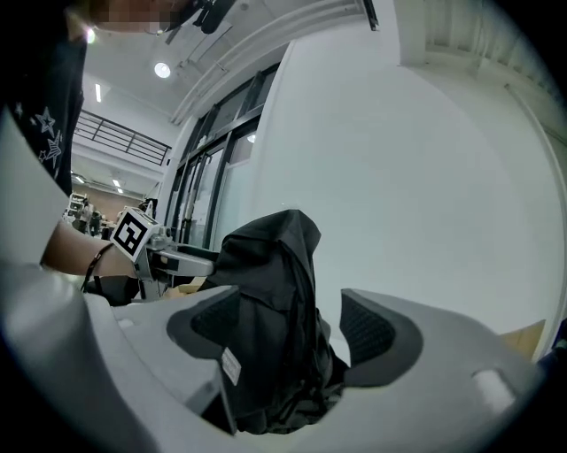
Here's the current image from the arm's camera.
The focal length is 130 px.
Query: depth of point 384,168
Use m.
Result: 0.490 m from the camera.
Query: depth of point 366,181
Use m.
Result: 0.525 m from the camera.
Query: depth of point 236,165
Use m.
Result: 1.590 m from the camera.
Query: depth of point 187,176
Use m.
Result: 2.466 m from the camera.
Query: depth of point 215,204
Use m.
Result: 1.585 m from the camera.
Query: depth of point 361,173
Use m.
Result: 0.541 m from the camera.
